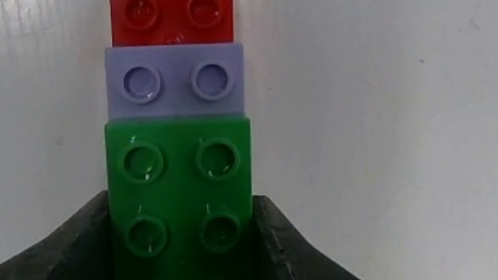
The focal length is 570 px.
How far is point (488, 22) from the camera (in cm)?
17.2
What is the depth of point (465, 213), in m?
0.182
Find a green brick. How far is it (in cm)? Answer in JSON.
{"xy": [179, 171], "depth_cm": 13.0}
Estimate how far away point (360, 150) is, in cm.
17.6
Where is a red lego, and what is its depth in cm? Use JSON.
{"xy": [153, 13], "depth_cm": 13.7}
